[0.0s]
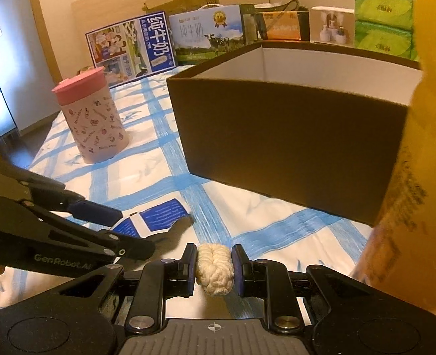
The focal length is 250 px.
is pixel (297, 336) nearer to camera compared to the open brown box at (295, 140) Yes.
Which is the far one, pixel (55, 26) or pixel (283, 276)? Pixel (55, 26).
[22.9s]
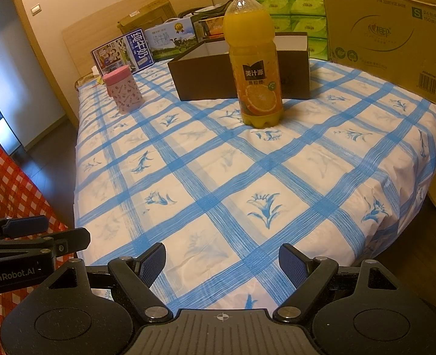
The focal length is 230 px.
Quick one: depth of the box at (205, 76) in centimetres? 51.3 cm.
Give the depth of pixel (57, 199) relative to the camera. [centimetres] 139.4 cm.
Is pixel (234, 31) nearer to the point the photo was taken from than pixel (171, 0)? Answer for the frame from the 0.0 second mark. Yes.
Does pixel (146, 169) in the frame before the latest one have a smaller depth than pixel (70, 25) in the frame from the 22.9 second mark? Yes.
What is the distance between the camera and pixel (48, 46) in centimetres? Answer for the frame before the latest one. 118.3 cm.
